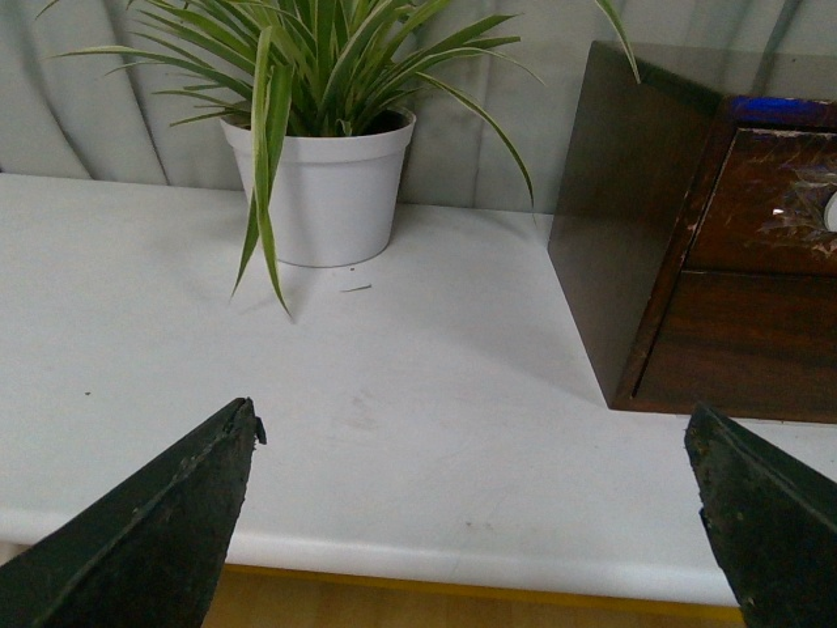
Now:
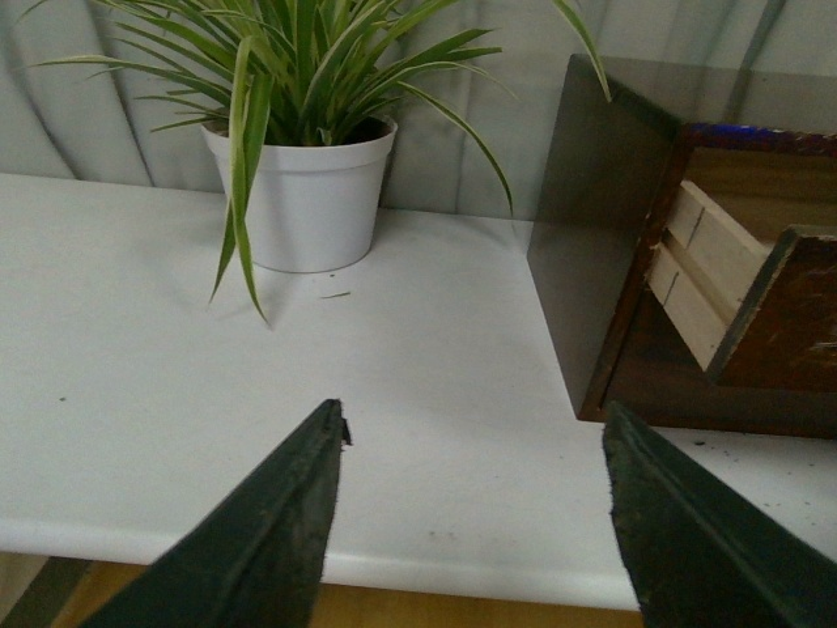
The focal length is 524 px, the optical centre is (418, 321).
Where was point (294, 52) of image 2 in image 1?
[315, 42]
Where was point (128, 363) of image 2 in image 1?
[152, 357]
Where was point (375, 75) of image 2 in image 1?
[394, 65]
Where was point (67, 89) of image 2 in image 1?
[83, 89]
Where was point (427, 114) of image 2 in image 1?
[444, 106]
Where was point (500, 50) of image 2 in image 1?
[518, 39]
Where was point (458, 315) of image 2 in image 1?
[481, 307]
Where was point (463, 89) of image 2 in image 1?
[481, 80]
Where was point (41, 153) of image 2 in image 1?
[57, 154]
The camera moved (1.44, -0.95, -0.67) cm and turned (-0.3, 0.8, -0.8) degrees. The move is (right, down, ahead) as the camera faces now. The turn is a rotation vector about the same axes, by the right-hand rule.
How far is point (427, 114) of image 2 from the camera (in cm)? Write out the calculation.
Same point in image 1: (444, 106)
Lens distortion: small
With the camera's turn undone = (444, 106) rotated by (0.3, -0.8, 0.8) degrees = (440, 103)
Parallax in x = 440 − 427 = 13 px
Pixels from centre = 440 − 418 = 22 px
Depth = (focal length × move right − pixels from centre × move ahead) ÷ parallax = (524 × 1.44 − 22 × (-0.67)) ÷ 13 = (754.56 − (-14.74)) ÷ 13 = 769.3 ÷ 13 = 59.2 cm
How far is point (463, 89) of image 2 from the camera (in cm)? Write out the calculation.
Same point in image 1: (481, 80)
Lens distortion: small
With the camera's turn undone = (481, 80) rotated by (0.3, -0.8, 0.8) degrees = (477, 78)
Parallax in x = 477 − 463 = 14 px
Pixels from centre = 477 − 418 = 59 px
Depth = (focal length × move right − pixels from centre × move ahead) ÷ parallax = (524 × 1.44 − 59 × (-0.67)) ÷ 14 = (754.56 − (-39.53)) ÷ 14 = 794.09 ÷ 14 = 56.7 cm
